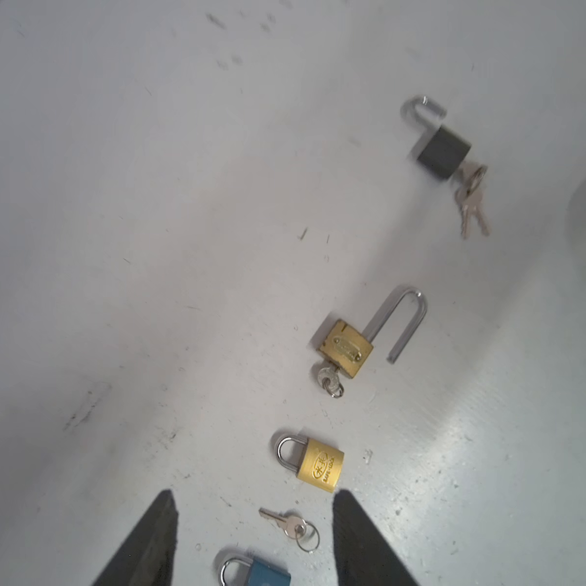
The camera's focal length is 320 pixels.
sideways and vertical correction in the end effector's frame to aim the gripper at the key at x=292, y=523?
Right by 2.7 cm, down by 11.0 cm
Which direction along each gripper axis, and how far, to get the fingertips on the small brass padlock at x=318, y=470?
Right by 4.4 cm, down by 8.0 cm, forward by 8.1 cm
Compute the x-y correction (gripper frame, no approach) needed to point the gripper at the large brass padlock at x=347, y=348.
Right by 6.7 cm, down by 2.4 cm
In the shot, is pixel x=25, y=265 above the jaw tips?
Yes
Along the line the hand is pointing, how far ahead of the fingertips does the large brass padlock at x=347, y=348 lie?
Around 12.5 cm
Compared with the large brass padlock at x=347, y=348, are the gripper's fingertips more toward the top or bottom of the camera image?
Bottom
